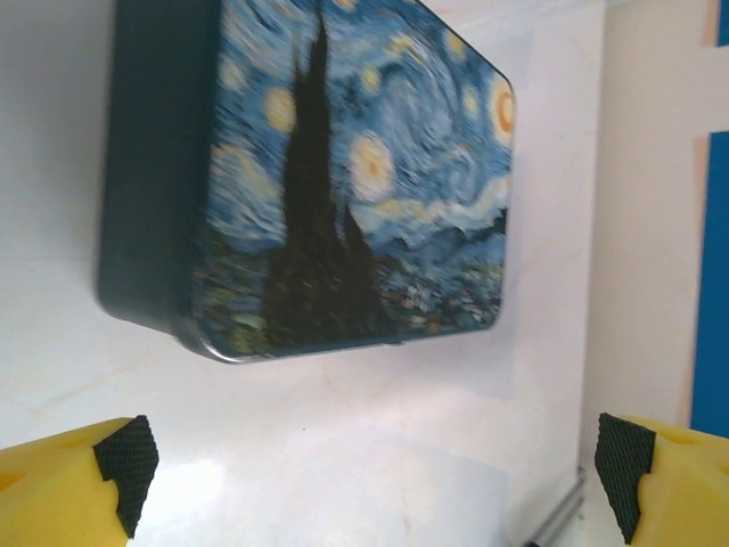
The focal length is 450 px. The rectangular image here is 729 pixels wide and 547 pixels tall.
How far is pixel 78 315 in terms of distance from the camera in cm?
15.3

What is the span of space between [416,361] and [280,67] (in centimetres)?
23.2

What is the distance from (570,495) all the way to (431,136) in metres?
0.64

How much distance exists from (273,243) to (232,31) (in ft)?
0.17

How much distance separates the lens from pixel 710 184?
0.59 m

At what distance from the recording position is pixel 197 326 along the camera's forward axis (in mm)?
107

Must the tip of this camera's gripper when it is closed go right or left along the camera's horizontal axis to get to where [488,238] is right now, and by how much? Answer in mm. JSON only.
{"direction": "right", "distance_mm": 58}

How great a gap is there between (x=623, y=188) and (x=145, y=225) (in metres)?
0.69

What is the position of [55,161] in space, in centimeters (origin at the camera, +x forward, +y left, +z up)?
(14.5, 10.2, 3.6)

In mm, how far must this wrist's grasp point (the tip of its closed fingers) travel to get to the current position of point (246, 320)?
46

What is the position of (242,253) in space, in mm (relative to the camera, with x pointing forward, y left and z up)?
(115, 32, 4)

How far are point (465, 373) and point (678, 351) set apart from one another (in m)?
0.42

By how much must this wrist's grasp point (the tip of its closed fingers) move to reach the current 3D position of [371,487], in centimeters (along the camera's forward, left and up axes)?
(18.7, -0.2, -10.2)

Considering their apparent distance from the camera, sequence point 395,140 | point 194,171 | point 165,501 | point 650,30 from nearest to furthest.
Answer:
point 194,171 → point 395,140 → point 165,501 → point 650,30

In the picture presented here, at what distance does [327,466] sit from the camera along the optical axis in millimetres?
249

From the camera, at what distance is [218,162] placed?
10.8 cm

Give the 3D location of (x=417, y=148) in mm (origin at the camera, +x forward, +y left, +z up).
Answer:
(170, -20, 46)

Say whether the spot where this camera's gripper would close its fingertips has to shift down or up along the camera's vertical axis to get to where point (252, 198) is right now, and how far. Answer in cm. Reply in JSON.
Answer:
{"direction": "up", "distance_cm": 5.3}

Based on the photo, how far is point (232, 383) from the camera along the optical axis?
201 mm

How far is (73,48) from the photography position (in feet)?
0.48

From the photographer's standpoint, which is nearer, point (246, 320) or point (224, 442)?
point (246, 320)

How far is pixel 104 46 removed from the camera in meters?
0.15

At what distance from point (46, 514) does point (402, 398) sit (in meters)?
0.25

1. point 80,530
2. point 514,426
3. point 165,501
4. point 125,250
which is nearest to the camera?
point 80,530

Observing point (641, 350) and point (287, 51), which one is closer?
point (287, 51)

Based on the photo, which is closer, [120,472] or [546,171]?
[120,472]

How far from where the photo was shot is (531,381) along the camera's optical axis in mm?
484
